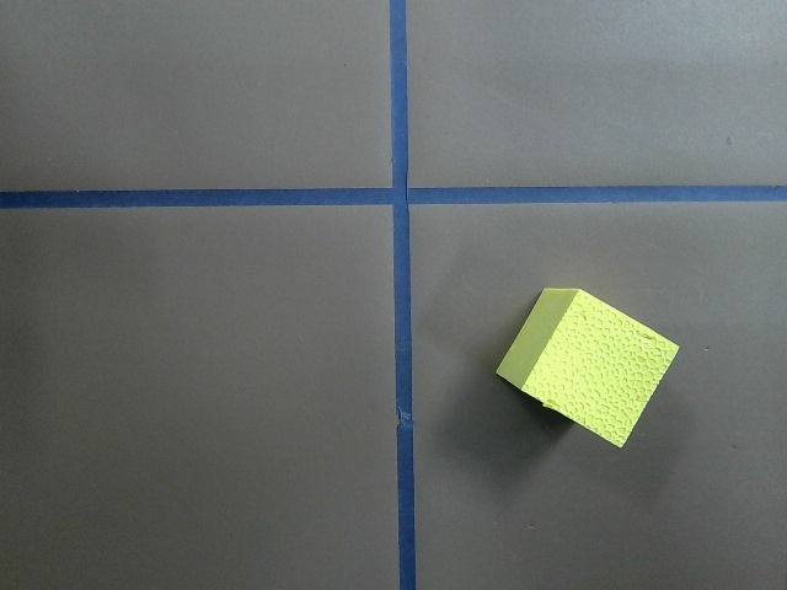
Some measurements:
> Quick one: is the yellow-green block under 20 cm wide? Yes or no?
yes
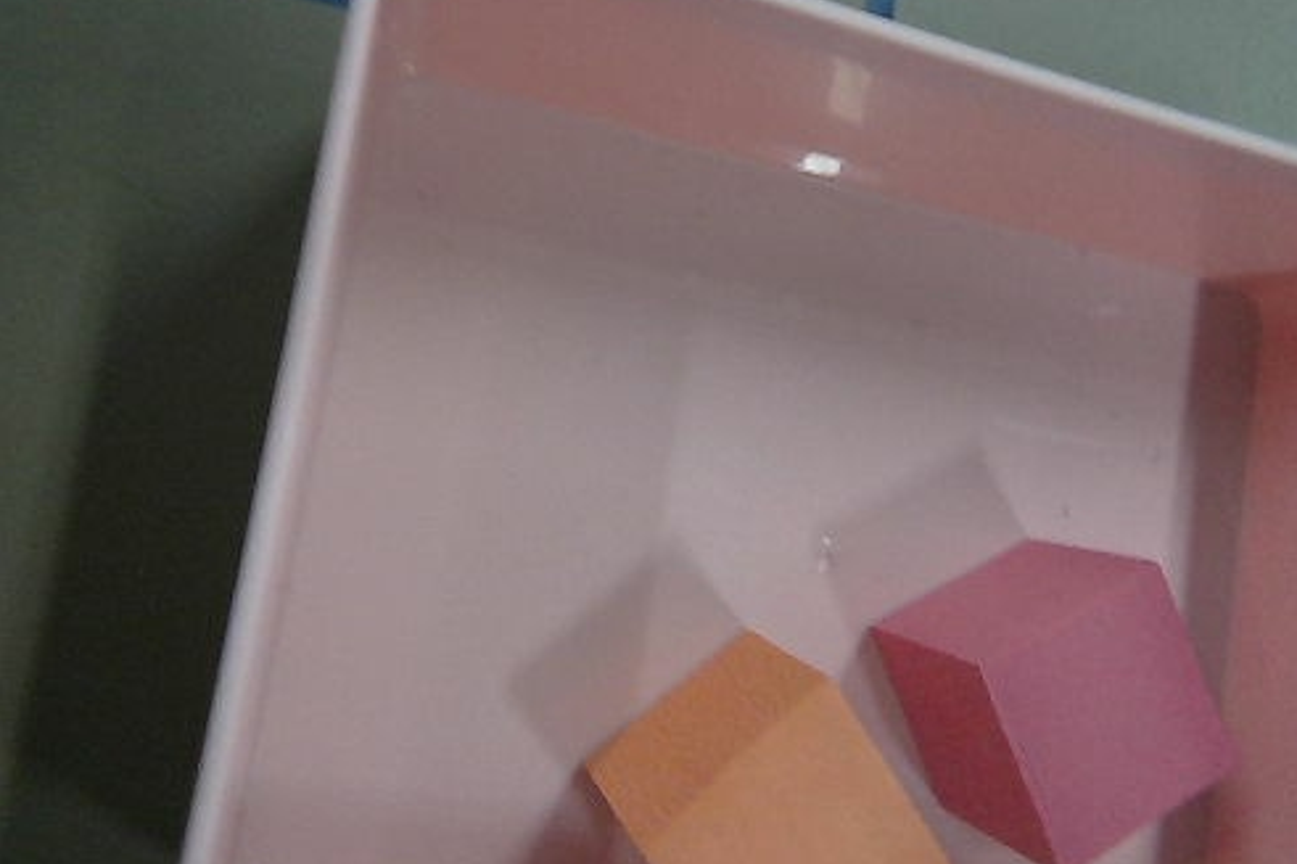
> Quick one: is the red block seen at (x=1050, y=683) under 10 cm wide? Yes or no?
yes
